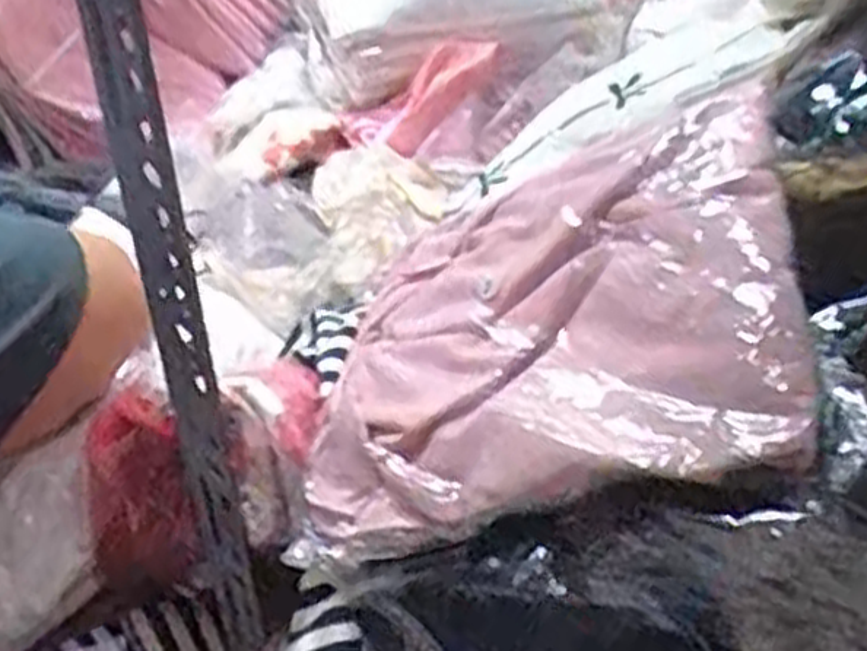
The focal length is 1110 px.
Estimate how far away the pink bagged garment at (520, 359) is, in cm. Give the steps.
Endpoints: (310, 454), (812, 343)
Physical size ≈ 24.0 cm
Size in pixels = √((812 − 310)² + (454 − 343)²) = 514 px
Distance from the camera = focal length × physical size ÷ size in pixels = 1110 × 24.0 ÷ 514 = 51.8 cm
